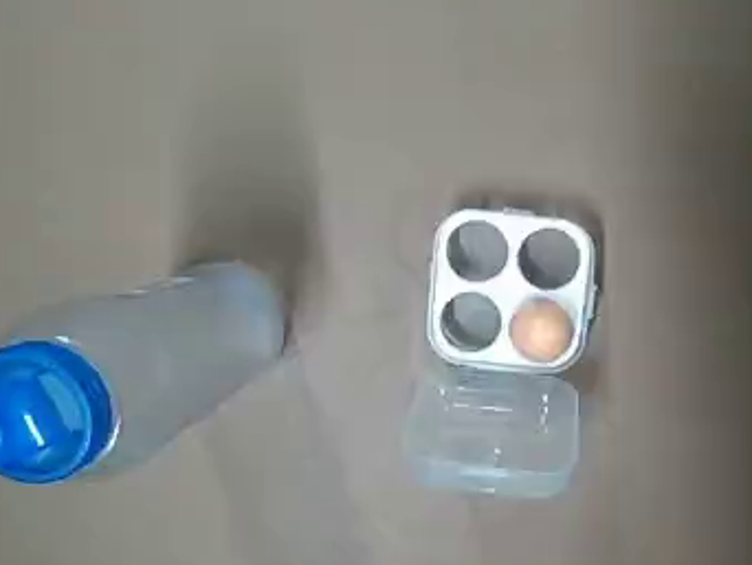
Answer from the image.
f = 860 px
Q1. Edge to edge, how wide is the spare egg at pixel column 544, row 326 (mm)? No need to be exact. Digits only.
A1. 38

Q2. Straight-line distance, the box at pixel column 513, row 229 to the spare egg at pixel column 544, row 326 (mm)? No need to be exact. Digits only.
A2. 66

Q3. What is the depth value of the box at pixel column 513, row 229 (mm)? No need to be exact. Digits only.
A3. 551

